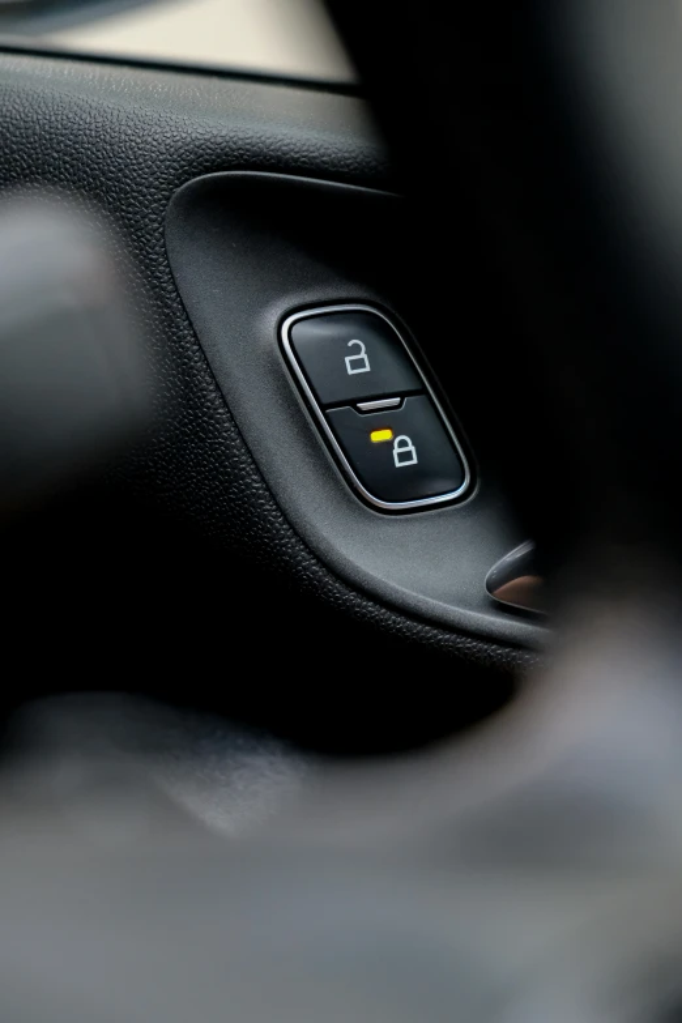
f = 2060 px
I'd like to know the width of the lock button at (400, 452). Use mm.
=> 29 mm
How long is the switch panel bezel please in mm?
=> 45 mm
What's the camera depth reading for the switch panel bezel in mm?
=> 383 mm
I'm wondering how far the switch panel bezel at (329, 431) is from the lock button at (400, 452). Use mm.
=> 14 mm
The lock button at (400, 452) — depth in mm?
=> 387 mm
